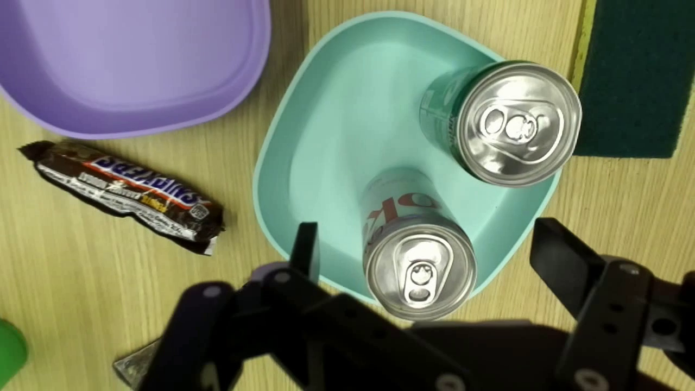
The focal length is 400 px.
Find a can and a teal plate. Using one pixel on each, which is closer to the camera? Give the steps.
Can: pixel (500, 107), depth ~ 17.2 cm
Teal plate: pixel (343, 133), depth ~ 28.1 cm
Comparison: 17.2 < 28.1
Closer: can
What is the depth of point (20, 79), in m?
0.25
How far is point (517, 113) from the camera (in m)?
0.17
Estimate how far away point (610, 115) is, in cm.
26.5
